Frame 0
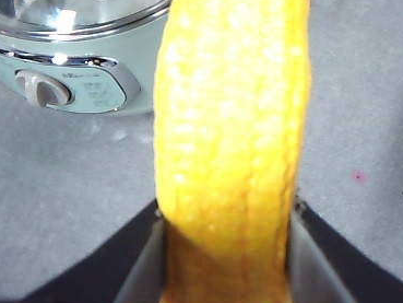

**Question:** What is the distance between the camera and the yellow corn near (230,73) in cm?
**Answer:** 10.6

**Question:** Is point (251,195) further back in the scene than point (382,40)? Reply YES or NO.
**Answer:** NO

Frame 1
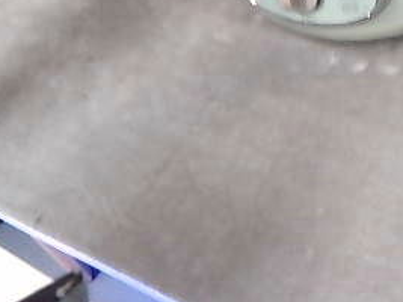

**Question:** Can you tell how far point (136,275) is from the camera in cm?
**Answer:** 49.2

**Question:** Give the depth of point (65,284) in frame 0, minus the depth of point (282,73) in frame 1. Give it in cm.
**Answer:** -45.0

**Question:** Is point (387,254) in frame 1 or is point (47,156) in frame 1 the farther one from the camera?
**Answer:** point (47,156) in frame 1

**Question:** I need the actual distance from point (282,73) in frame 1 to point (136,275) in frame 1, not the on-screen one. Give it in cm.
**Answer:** 19.2

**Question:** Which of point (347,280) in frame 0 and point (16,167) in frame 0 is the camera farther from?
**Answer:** point (16,167) in frame 0

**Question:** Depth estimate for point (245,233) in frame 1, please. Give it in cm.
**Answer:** 47.6

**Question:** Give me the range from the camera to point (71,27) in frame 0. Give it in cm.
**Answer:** 31.3

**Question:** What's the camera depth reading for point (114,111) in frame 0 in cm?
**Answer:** 38.3

